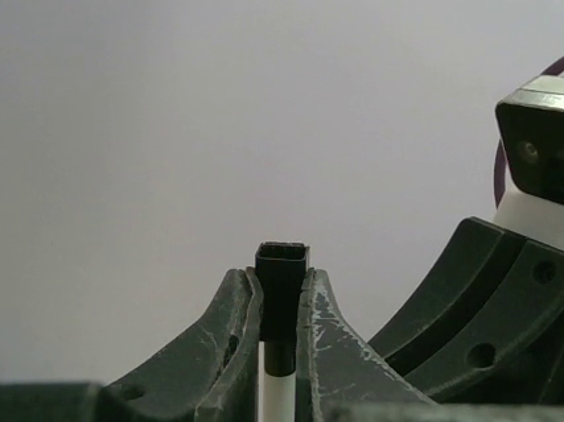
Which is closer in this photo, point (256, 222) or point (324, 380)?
point (324, 380)

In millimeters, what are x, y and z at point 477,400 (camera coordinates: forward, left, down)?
(168, -58, 56)

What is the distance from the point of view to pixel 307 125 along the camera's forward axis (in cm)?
65.8

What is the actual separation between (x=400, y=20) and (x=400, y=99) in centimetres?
9.3

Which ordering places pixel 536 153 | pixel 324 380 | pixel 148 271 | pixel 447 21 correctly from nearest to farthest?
1. pixel 324 380
2. pixel 536 153
3. pixel 447 21
4. pixel 148 271

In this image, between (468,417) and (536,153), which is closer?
(468,417)

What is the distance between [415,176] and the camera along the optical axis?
64.8cm

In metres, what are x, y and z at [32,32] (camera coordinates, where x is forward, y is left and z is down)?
(0.694, 0.301, -0.217)

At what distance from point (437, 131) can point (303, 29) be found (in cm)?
19.6

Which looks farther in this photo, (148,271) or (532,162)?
(148,271)

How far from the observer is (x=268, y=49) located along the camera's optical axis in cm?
66.1

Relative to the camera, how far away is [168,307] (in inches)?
26.81

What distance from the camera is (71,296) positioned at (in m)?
0.695

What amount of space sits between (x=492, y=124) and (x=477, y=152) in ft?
0.119

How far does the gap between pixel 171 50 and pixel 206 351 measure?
0.632 m

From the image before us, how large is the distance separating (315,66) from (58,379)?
477 mm

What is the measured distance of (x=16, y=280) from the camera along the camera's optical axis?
27.66 inches

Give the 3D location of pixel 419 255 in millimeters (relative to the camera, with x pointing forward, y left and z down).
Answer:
(652, -159, 51)

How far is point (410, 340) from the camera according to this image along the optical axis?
7.09 inches

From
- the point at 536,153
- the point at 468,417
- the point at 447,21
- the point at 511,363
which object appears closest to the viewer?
the point at 468,417

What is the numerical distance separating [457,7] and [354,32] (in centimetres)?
12.3

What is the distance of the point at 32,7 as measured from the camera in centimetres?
69.3

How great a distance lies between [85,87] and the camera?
688 millimetres
